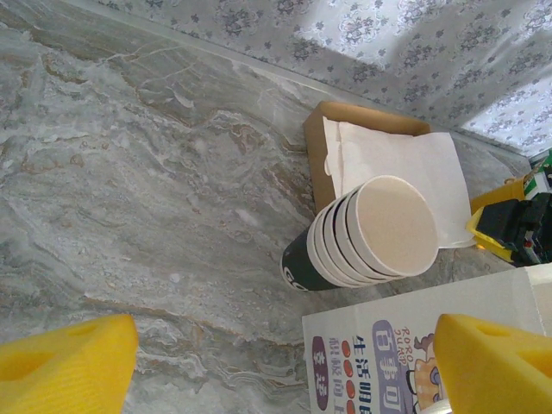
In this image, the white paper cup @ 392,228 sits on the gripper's right.
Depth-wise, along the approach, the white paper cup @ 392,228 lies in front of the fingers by 218mm.
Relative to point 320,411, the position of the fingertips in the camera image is higher.
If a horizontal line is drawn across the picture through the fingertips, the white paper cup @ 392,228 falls above it.
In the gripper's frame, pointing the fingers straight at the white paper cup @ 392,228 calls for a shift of 104mm to the right and 88mm down.
